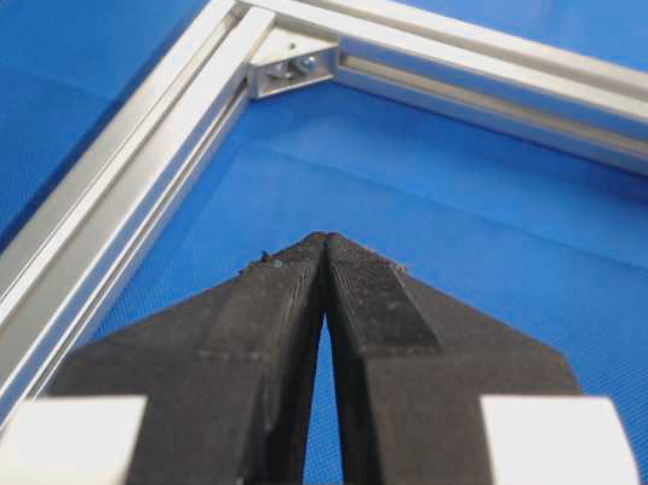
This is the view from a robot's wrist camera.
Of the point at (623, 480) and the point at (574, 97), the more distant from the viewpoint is the point at (574, 97).
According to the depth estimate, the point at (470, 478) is 64 mm from the camera.
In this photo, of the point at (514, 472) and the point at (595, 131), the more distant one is the point at (595, 131).
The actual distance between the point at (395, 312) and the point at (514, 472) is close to 34 mm.
